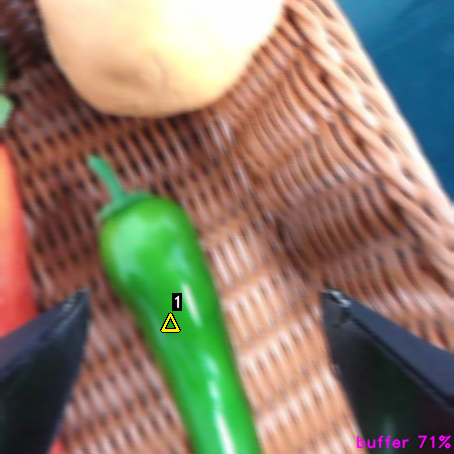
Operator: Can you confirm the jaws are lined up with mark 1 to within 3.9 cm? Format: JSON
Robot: {"result": true}
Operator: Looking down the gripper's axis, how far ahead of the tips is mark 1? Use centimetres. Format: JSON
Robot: {"result_cm": 1.1}
